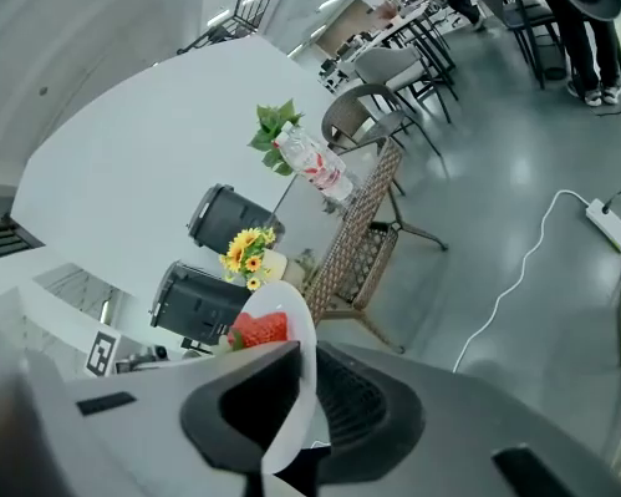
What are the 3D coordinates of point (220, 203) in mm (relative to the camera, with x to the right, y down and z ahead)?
(-754, -382, 1478)

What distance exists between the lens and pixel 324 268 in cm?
42.3

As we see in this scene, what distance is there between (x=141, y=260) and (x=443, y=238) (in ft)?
9.071

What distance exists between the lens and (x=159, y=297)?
4.147 ft

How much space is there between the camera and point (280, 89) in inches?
85.63

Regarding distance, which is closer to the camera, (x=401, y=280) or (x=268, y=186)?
(x=401, y=280)

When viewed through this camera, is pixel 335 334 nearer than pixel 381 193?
No

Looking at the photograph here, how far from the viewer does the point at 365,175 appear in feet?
1.555

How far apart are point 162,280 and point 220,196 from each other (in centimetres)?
91.8

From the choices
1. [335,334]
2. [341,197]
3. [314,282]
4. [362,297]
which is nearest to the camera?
[314,282]

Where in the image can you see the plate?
[306,363]

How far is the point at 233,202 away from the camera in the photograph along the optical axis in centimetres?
154.6

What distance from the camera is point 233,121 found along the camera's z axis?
1967mm

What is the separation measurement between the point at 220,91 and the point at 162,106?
0.743m

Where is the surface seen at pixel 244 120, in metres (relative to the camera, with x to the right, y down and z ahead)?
(-0.818, -1.606, 2.023)

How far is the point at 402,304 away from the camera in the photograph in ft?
2.805

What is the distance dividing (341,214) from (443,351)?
0.698 meters

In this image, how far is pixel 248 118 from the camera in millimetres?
2038
